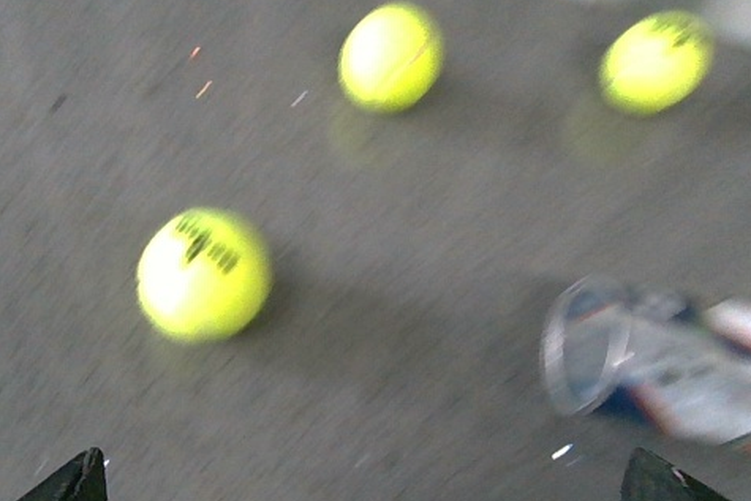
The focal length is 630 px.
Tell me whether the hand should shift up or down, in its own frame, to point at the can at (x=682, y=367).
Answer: It's down in the gripper's frame.
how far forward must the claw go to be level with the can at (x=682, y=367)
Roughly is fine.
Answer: 20 centimetres from the fingertips.
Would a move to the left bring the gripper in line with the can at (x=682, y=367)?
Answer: No
